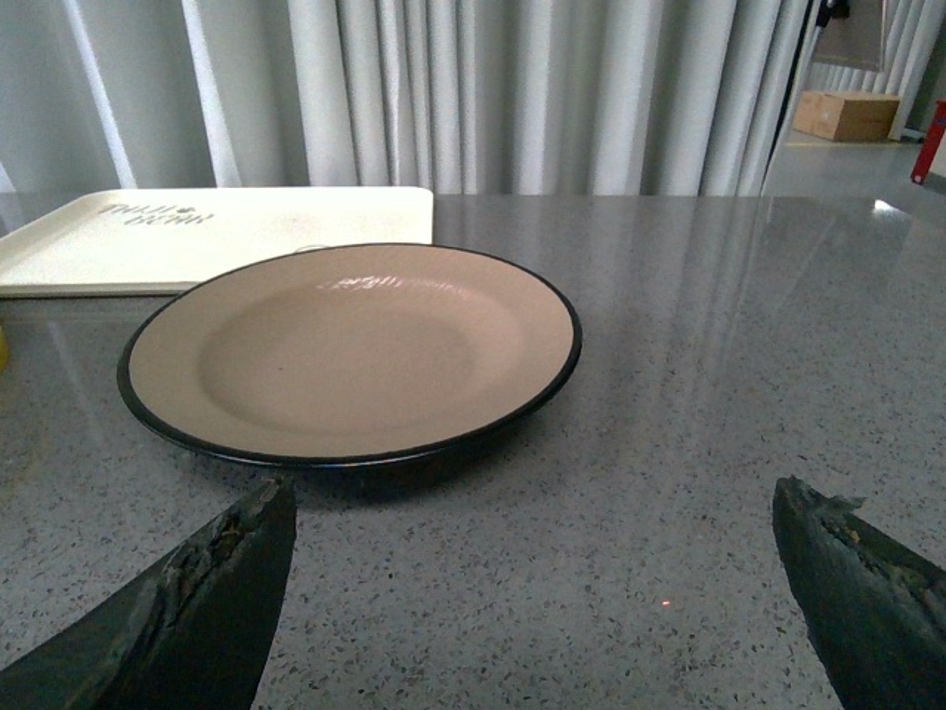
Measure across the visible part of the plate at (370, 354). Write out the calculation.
Real size ~ 21.1 cm
Edge pixels: (119, 371), (579, 340)
Size in pixels = sqrt((579 - 119)**2 + (371 - 340)**2) = 461 px
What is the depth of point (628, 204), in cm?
68.5
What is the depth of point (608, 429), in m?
0.307
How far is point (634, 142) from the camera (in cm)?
69.2
